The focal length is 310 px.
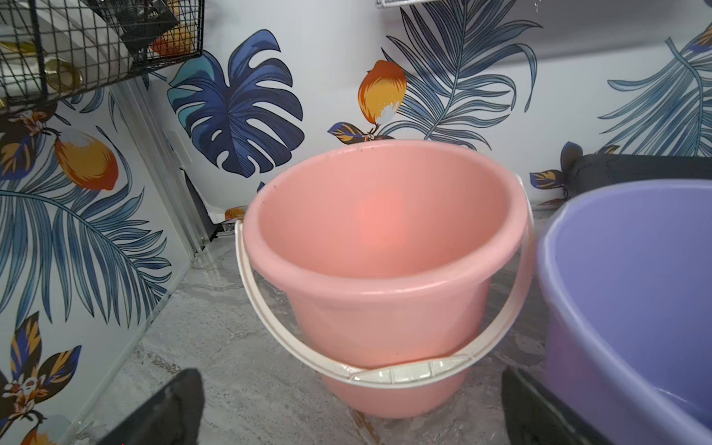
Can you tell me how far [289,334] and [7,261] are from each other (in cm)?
34.6

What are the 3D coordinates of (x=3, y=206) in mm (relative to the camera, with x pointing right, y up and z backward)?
(-379, 16, -331)

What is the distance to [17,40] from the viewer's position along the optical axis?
20.8 cm

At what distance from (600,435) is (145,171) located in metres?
0.607

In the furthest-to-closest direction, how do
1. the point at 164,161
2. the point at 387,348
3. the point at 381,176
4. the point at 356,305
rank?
the point at 164,161
the point at 381,176
the point at 387,348
the point at 356,305

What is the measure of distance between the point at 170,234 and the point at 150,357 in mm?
211

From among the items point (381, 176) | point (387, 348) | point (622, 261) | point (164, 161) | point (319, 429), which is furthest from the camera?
point (164, 161)

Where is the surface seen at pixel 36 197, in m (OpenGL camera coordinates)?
(-0.374, 0.027, -0.361)

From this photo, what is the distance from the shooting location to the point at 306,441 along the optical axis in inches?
10.74

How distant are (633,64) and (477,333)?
0.426 m

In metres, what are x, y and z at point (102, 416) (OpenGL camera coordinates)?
(-0.296, -0.211, -0.369)

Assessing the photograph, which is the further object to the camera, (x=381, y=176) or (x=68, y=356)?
(x=68, y=356)

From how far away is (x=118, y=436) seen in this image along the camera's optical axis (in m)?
0.072

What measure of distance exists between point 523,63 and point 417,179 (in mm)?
255

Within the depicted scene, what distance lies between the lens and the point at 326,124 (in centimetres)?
51.8

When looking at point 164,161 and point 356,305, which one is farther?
point 164,161

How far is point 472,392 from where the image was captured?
28.8 centimetres

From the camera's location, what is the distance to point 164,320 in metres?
0.456

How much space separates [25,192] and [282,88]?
341 millimetres

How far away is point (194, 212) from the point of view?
605mm

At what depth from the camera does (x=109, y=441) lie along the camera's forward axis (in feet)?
0.236

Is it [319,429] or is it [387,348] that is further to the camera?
[319,429]

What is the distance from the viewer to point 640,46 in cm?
39.5
